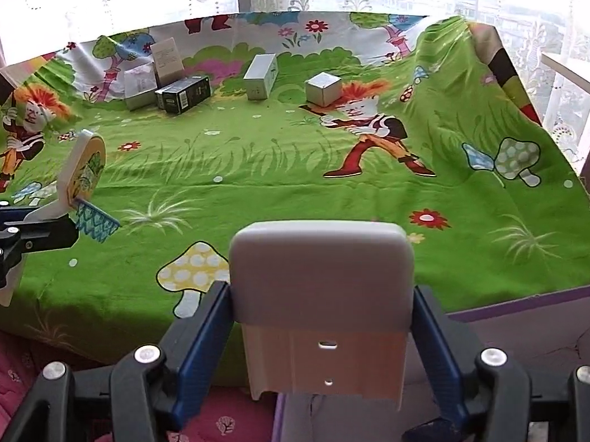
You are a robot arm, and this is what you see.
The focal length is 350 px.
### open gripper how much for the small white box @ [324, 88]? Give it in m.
0.054 m.

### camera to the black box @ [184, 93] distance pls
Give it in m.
0.518 m.

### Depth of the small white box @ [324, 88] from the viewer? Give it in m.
0.497 m.

